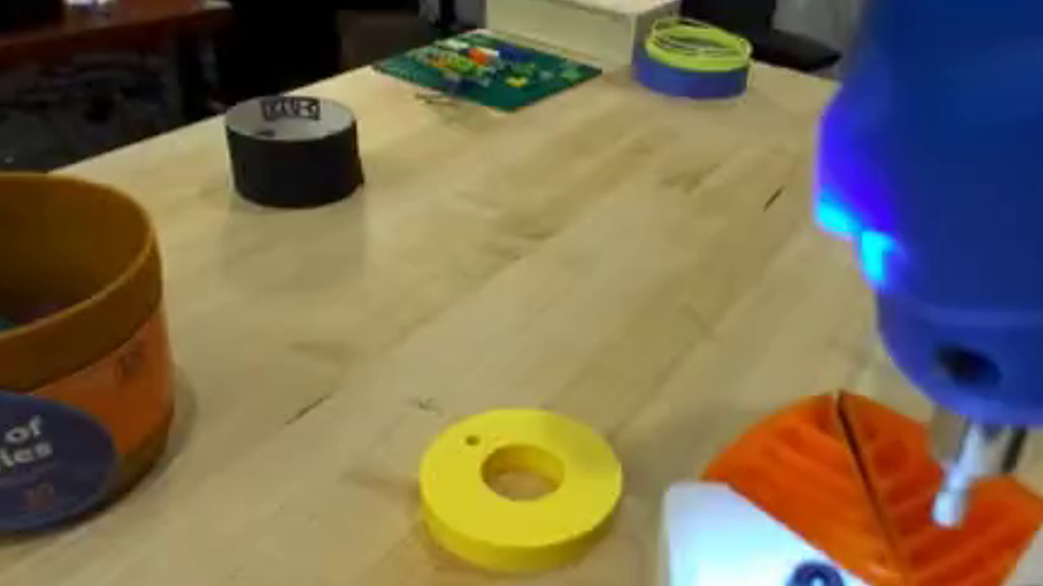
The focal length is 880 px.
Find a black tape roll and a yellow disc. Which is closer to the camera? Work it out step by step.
Black tape roll: pixel (290, 133), depth ≈ 58.4 cm
Yellow disc: pixel (504, 534), depth ≈ 35.8 cm
Comparison: 35.8 < 58.4
Closer: yellow disc
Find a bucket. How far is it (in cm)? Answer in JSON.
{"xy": [18, 415], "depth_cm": 31.1}
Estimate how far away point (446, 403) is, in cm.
44.6
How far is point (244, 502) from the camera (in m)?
0.378
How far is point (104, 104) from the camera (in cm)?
293.3
